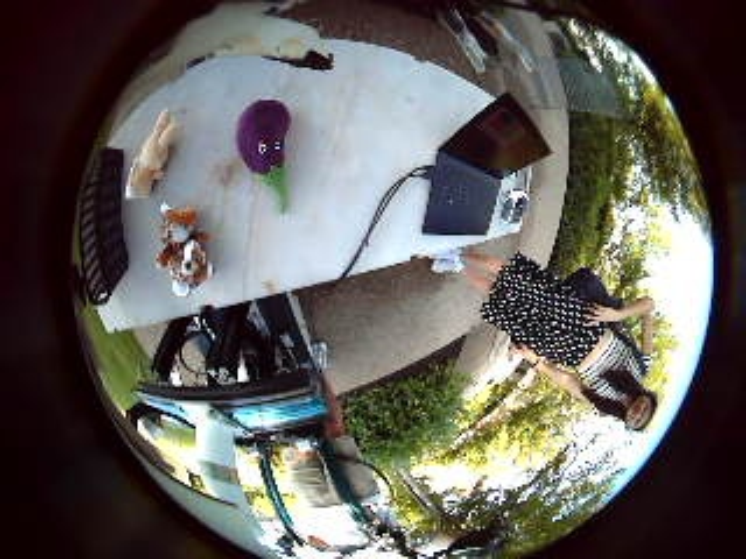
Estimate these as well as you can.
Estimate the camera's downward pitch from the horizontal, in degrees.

51

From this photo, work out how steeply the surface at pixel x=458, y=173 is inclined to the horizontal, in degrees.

1

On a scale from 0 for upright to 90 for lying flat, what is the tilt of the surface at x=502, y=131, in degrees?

34

